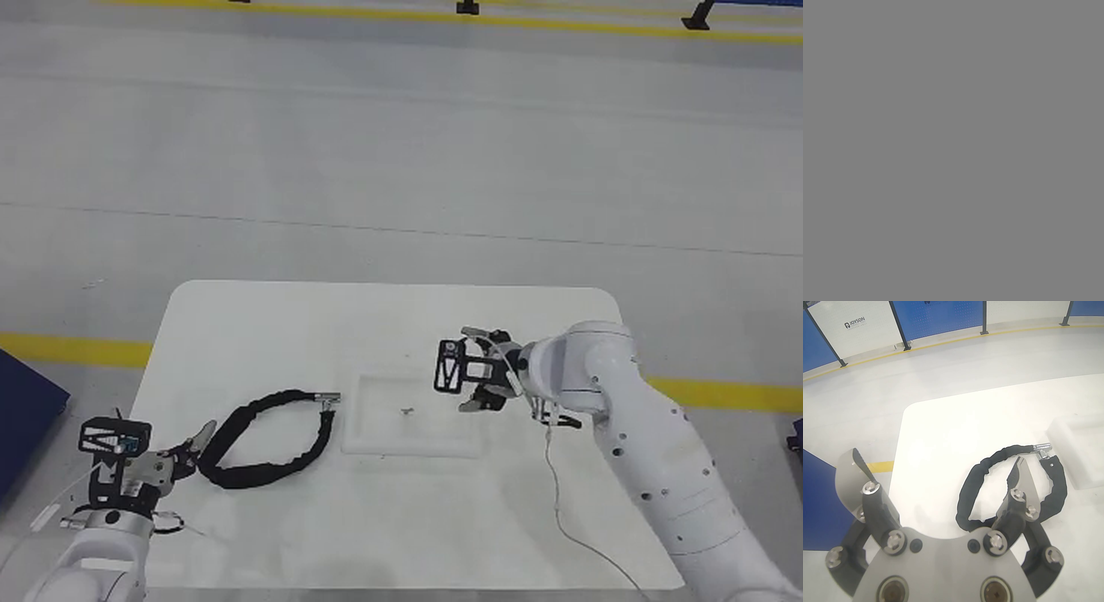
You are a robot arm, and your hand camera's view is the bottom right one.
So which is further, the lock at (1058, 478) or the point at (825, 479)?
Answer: Probably the point at (825, 479).
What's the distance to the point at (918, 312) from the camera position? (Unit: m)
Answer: 2.094 meters, roughly.
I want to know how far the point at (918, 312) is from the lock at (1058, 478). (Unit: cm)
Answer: About 308.8 centimeters apart.
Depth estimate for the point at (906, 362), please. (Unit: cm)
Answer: It's roughly 219.9 centimeters from the lens.
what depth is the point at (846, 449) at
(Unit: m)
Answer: Looks like 1.340 meters.
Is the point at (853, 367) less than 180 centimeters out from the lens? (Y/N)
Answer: N
